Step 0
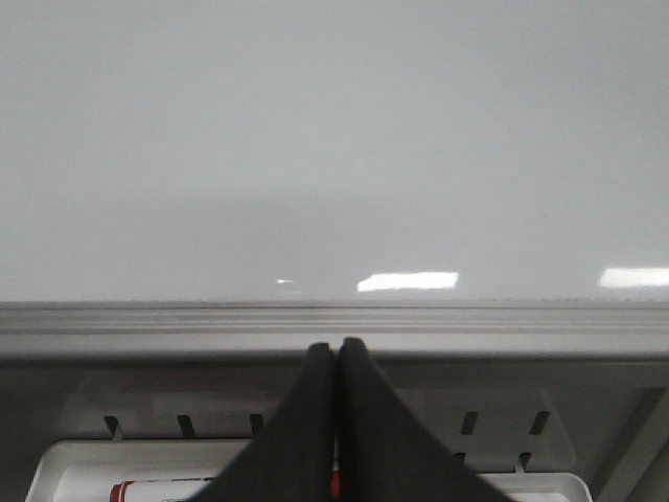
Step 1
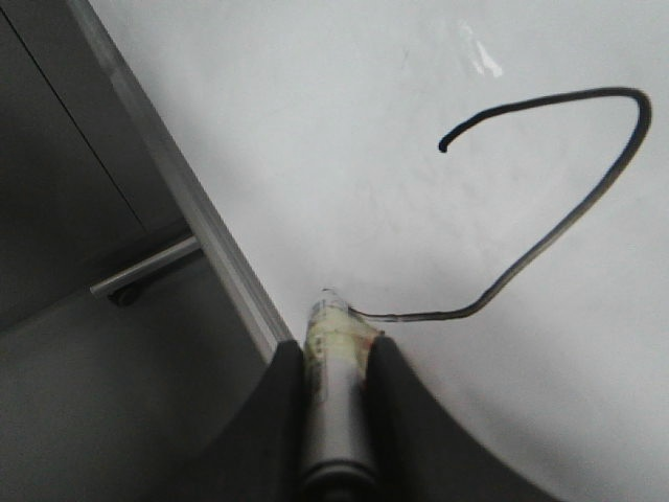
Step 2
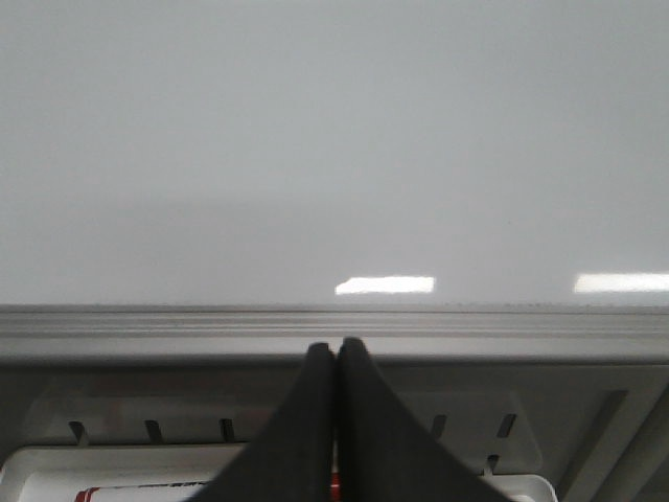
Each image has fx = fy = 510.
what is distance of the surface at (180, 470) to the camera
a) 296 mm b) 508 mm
a
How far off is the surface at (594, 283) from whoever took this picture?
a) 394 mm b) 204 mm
b
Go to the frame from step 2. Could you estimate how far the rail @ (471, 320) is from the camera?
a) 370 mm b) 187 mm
b
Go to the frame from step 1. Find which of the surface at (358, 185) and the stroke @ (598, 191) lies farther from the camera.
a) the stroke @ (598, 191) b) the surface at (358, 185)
b
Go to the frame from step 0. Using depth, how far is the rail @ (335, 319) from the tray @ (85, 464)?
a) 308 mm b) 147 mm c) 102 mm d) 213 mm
d
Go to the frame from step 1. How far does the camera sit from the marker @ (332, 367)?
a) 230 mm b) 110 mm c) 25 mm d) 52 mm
b
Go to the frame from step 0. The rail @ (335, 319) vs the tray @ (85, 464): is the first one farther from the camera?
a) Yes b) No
b
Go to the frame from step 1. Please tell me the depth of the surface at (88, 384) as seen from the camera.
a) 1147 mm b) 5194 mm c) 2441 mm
a
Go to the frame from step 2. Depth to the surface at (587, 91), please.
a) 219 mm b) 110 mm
a
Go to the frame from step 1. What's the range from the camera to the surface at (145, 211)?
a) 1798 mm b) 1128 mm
b
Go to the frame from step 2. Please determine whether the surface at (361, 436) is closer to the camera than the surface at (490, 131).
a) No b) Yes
b
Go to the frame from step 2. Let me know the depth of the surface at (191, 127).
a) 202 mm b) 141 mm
a
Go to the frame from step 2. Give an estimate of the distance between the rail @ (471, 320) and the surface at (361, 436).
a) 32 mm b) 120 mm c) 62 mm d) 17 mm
b
